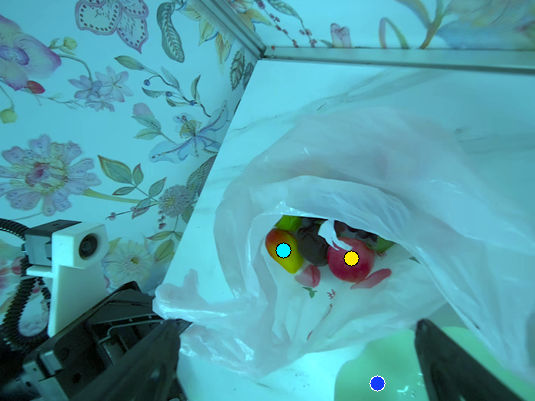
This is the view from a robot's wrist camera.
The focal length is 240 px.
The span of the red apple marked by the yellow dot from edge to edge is 61 mm.
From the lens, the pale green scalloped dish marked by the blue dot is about 288 mm away.
